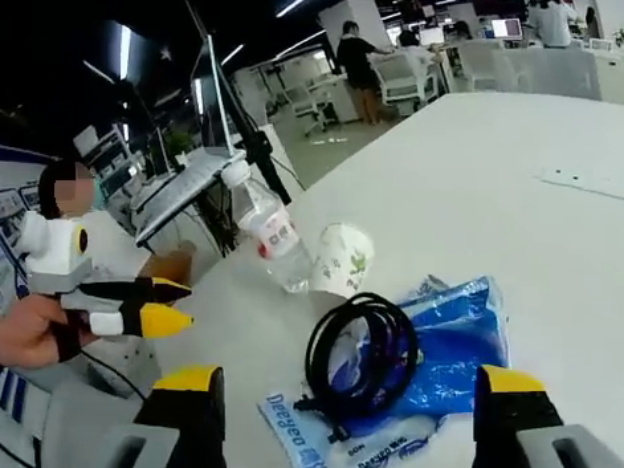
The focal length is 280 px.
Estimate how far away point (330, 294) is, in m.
0.278
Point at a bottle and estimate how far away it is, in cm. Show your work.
Location: (259, 212)
Edges: (252, 237), (288, 213)
Span in the image = sqrt((288 - 252)^2 + (237 - 213)^2) = 43 px
True span ≈ 4.9 cm
Depth = focal length * true span / span in the image = 280 * 4.9 / 43 = 31.9 cm
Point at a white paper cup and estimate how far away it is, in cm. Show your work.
Location: (345, 249)
Edges: (317, 254), (369, 267)
Span in the image = sqrt((369 - 317)^2 + (267 - 254)^2) = 54 px
True span ≈ 5.8 cm
Depth = focal length * true span / span in the image = 280 * 5.8 / 54 = 30.1 cm
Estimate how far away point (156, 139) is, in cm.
109.0
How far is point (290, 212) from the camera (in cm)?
55.2
